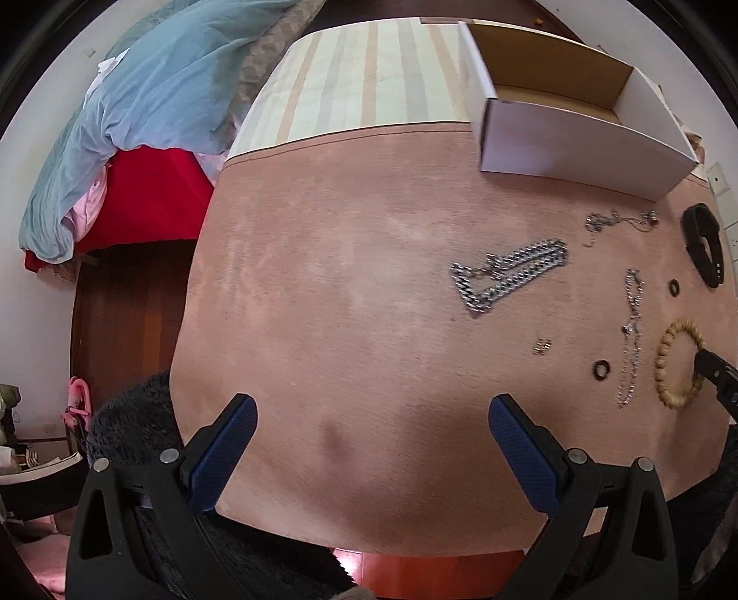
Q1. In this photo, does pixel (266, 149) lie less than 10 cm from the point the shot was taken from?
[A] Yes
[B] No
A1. [B] No

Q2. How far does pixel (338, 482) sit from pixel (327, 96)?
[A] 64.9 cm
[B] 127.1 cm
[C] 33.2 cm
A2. [C] 33.2 cm

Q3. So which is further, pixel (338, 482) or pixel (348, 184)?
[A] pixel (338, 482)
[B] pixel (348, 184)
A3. [B] pixel (348, 184)

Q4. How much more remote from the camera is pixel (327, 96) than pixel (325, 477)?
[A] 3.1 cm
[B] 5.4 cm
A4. [B] 5.4 cm

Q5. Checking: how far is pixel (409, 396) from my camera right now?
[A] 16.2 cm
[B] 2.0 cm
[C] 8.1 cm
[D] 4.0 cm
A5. [A] 16.2 cm

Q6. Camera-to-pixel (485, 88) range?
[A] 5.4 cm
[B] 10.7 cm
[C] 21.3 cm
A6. [B] 10.7 cm

